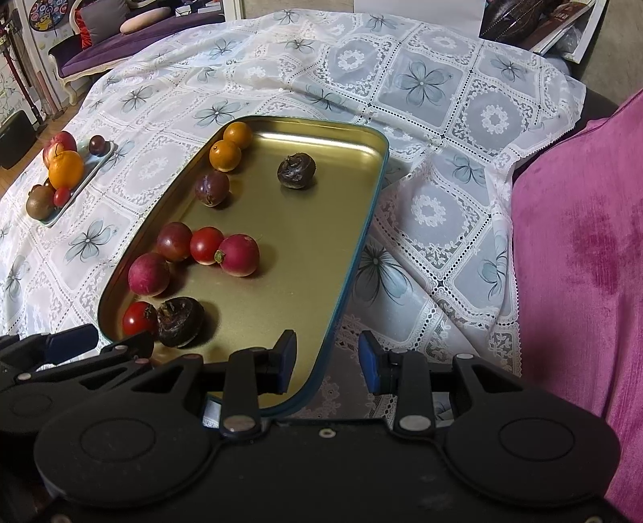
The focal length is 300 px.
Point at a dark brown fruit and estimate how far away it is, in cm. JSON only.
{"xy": [295, 173], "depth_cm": 29.9}
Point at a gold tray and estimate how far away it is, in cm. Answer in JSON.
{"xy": [309, 233], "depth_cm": 28.4}
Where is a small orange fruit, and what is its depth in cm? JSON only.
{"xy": [224, 153], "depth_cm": 31.2}
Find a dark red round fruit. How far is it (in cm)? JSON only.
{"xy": [206, 240], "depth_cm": 24.8}
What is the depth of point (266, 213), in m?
0.298
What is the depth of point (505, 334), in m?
0.267
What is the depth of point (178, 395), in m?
0.062
